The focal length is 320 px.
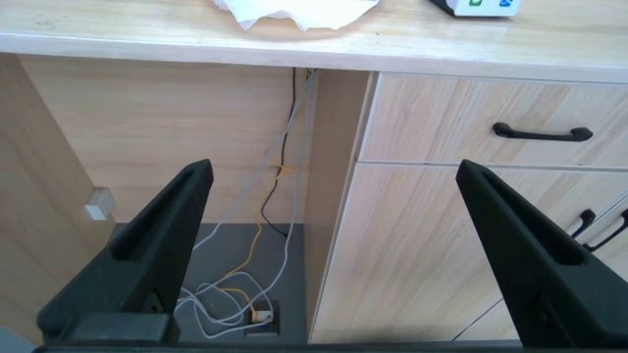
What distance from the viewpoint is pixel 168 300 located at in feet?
0.30

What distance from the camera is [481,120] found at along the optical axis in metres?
0.41

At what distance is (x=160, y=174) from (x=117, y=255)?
1080 mm

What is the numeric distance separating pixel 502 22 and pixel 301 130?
608mm

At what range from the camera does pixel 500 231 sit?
103 millimetres

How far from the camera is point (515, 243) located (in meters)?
0.10

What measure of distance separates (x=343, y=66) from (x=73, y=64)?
2.546 ft

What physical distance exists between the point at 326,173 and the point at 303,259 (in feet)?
1.95

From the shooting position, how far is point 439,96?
0.38 metres

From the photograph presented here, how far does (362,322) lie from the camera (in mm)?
831

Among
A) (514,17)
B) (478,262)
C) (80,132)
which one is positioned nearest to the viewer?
(514,17)

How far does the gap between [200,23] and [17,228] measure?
30.71 inches

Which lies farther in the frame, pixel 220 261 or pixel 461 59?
pixel 220 261

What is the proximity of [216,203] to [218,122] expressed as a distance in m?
0.37

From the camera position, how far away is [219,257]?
115.4 cm

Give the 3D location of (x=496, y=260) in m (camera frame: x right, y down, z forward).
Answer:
(0.062, 0.025, 0.106)

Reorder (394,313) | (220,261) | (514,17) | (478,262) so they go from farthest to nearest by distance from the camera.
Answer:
(220,261)
(394,313)
(478,262)
(514,17)

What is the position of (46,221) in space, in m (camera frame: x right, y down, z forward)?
(-0.711, 0.095, 0.873)

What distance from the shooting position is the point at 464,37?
362 millimetres

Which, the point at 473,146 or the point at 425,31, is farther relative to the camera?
the point at 473,146

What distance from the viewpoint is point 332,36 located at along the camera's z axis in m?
0.34

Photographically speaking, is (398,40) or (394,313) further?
(394,313)

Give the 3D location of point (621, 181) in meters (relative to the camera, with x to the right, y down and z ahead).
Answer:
(0.522, -0.007, 0.533)
